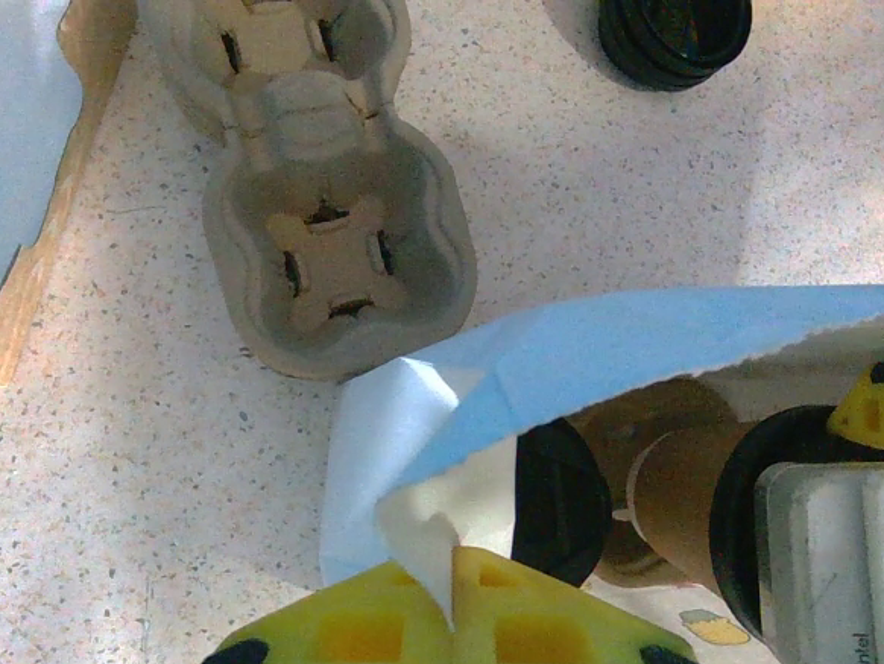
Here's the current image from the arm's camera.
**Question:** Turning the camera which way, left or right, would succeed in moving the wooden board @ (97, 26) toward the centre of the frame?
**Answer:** Left.

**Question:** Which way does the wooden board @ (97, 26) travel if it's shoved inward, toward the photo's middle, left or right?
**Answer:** Right.

